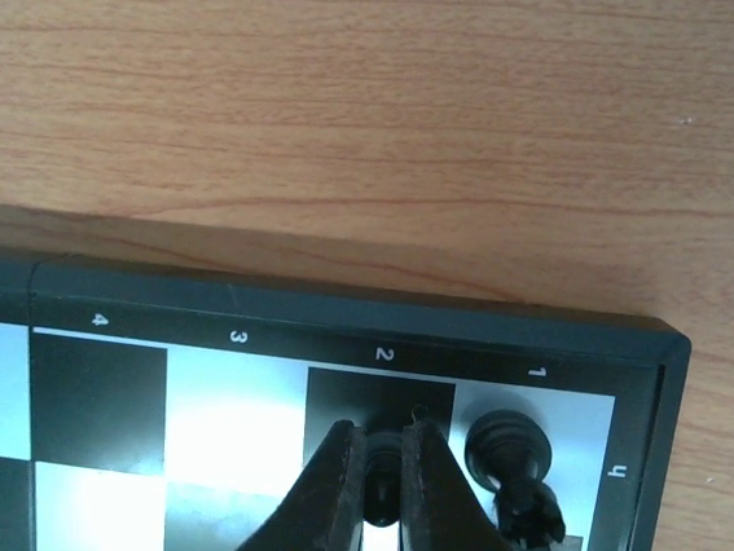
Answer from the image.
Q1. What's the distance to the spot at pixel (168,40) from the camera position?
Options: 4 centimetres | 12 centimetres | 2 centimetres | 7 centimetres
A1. 12 centimetres

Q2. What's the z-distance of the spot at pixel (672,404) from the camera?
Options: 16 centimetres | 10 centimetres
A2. 10 centimetres

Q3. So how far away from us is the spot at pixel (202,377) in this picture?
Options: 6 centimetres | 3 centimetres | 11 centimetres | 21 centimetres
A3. 11 centimetres

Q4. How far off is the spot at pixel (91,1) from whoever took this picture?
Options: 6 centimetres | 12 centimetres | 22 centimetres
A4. 12 centimetres

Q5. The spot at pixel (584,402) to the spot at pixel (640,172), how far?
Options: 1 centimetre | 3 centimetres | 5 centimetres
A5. 5 centimetres

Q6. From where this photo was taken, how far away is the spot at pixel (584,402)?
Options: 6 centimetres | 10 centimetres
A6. 10 centimetres

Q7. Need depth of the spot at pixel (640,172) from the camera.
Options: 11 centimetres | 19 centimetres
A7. 11 centimetres

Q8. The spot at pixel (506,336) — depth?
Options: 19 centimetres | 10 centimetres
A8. 10 centimetres

